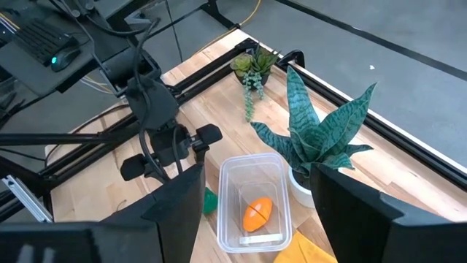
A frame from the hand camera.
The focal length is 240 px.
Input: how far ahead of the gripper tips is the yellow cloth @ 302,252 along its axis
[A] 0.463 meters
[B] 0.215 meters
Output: B
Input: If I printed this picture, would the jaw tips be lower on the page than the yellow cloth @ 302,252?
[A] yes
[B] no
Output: B
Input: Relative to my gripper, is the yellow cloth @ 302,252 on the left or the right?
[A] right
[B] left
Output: A
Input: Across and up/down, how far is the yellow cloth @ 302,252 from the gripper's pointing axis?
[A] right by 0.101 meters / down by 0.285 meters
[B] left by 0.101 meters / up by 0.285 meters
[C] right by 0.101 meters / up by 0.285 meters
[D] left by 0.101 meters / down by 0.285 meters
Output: A
